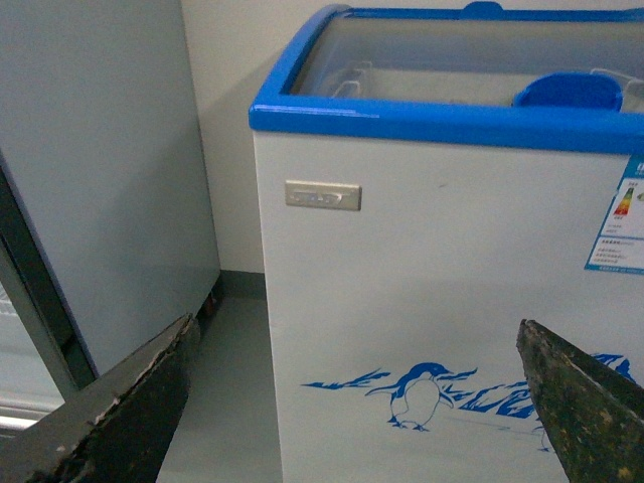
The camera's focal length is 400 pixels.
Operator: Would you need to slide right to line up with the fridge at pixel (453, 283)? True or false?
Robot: True
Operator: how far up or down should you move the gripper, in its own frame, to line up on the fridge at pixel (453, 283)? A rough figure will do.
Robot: Down 16 centimetres
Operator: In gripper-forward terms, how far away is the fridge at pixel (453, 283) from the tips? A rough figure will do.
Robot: 25 centimetres
